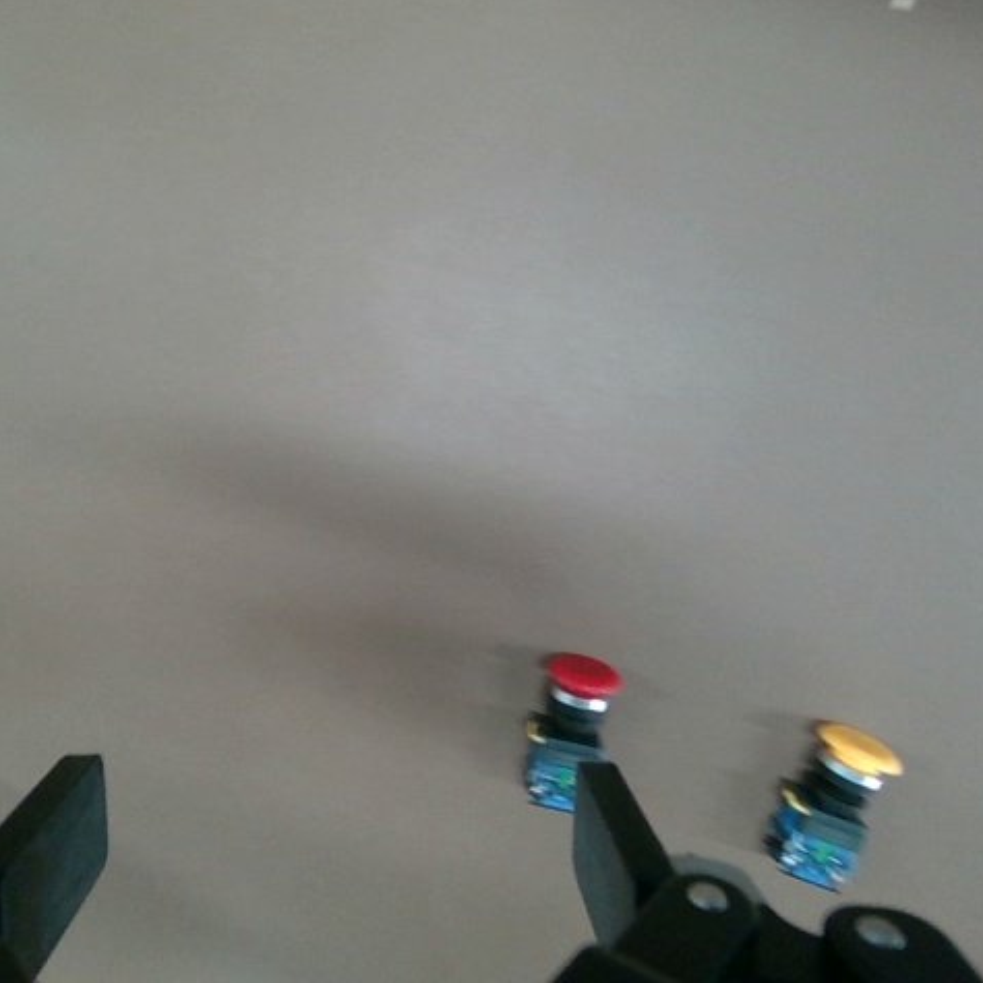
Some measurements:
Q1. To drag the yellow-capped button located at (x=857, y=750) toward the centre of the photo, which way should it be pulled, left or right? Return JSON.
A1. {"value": "left"}

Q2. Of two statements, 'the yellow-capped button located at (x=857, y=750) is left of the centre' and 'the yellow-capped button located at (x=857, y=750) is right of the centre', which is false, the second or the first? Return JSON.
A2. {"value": "the first"}

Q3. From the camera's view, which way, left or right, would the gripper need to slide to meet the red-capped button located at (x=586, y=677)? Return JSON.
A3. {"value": "right"}

